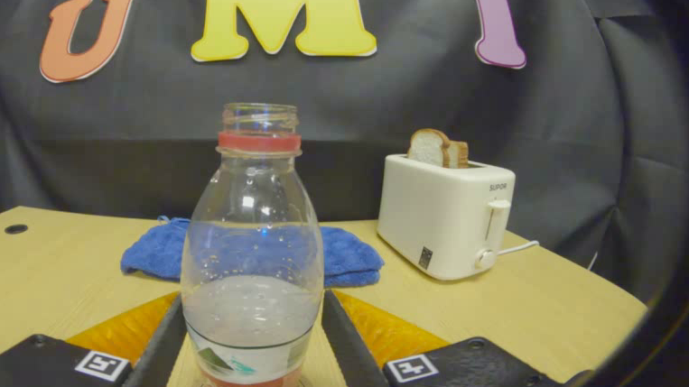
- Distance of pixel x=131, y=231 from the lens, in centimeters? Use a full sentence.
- Seen from the camera, pixel x=131, y=231 lies at a depth of 43.5 cm.
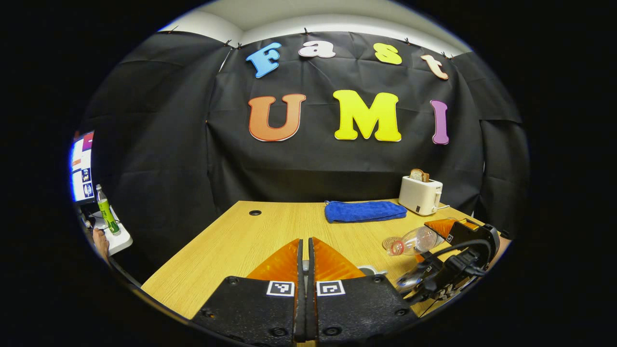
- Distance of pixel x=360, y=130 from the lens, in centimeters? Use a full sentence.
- Seen from the camera, pixel x=360, y=130 lies at a depth of 66.3 cm.
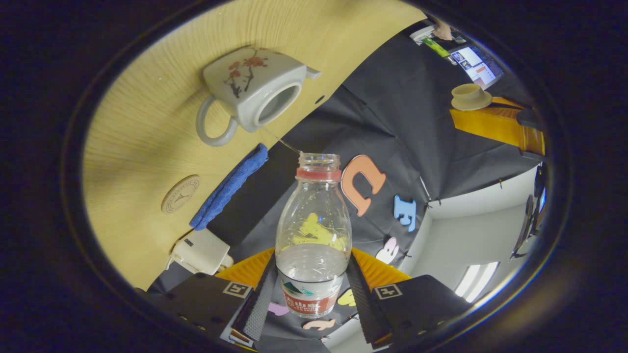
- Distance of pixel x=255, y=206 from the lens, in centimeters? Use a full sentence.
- Seen from the camera, pixel x=255, y=206 lies at a depth of 63.0 cm.
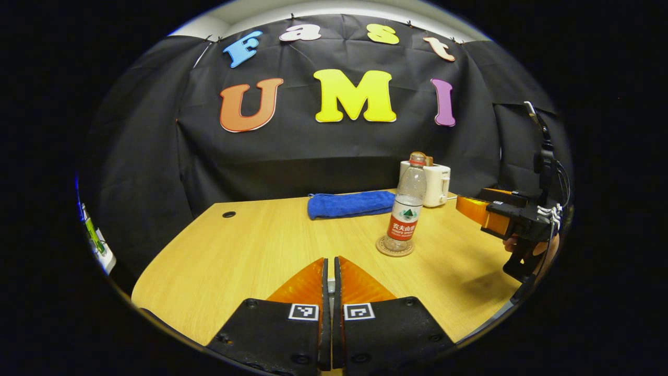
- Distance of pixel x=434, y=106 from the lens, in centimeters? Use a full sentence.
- Seen from the camera, pixel x=434, y=106 lies at a depth of 57.8 cm.
